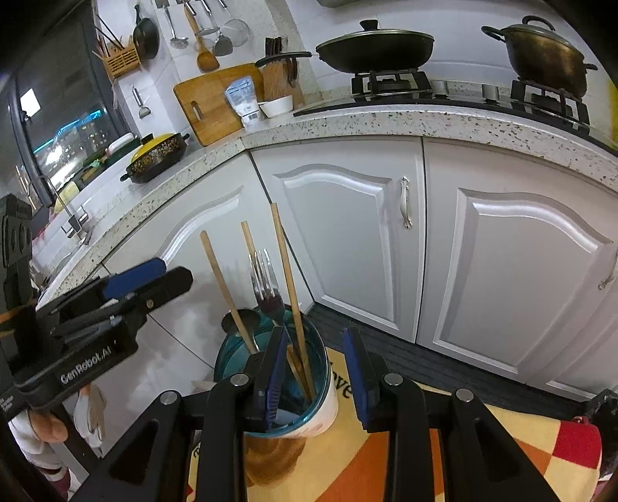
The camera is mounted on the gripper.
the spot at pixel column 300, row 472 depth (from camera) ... 216mm
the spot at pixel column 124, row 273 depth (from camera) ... 144mm
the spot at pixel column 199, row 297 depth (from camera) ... 591mm
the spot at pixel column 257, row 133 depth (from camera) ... 468mm
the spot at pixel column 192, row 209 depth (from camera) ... 506mm
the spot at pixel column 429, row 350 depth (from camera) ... 725mm
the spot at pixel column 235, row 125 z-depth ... 732mm
